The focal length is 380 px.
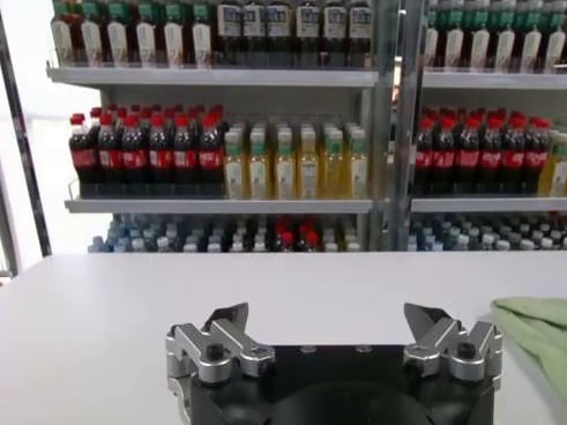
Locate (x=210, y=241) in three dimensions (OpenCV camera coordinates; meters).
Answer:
(-0.230, 0.094, 1.232)

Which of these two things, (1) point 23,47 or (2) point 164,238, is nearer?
(2) point 164,238

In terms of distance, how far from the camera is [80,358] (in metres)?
0.383

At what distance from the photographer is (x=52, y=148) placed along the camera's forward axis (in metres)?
1.760

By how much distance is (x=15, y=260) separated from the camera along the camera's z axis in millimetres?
1941

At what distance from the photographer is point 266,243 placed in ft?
4.031

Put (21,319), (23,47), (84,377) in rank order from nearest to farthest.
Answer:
1. (84,377)
2. (21,319)
3. (23,47)

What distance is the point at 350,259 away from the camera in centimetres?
58.4

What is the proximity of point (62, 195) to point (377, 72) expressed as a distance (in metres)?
1.539

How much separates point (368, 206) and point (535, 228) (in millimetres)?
665

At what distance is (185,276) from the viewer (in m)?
0.536

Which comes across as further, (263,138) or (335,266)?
(263,138)

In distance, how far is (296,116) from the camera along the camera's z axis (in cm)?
138.8

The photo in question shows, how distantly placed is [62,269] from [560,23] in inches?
52.81

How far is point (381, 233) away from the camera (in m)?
1.084

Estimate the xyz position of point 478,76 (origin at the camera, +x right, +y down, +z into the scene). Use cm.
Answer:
(54.8, -38.0, 103.7)

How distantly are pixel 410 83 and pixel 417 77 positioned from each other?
0.075 ft
